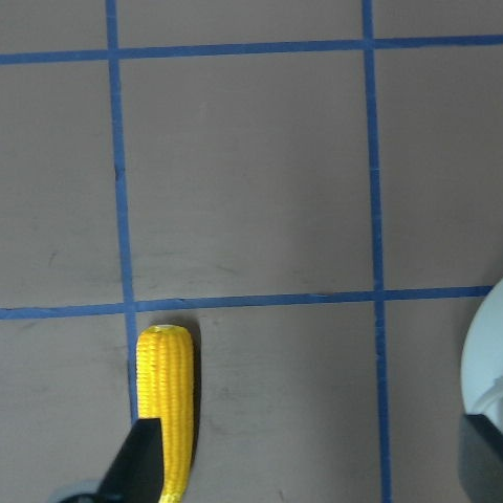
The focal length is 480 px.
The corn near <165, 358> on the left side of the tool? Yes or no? Yes.
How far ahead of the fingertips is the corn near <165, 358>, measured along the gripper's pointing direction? 10.0 inches.
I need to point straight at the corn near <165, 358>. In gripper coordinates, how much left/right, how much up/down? Left by 4.0 inches, down by 2.4 inches.
